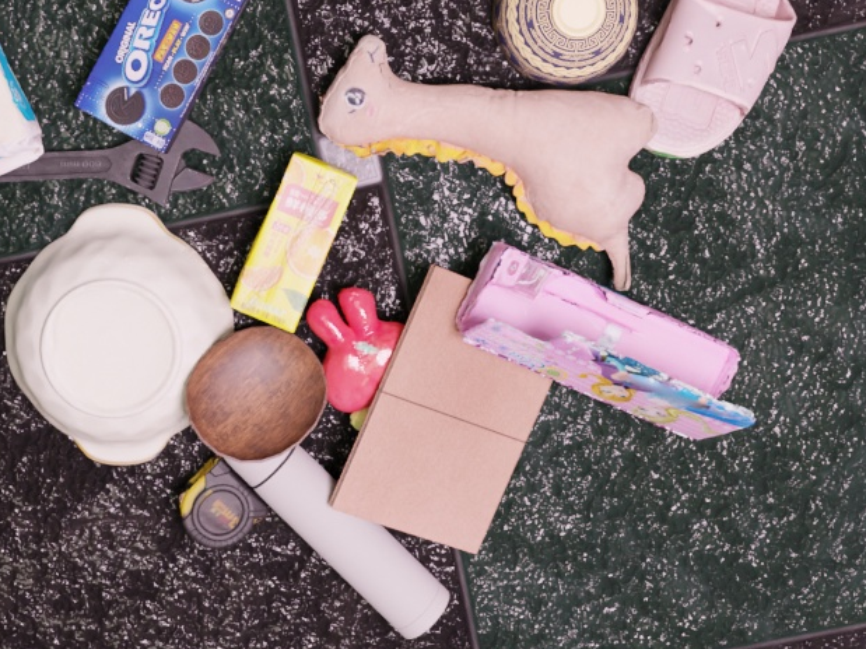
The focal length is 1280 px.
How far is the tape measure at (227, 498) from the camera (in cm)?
105.9
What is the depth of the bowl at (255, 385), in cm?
101.8
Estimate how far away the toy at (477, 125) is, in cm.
101.2
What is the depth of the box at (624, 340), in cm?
99.1
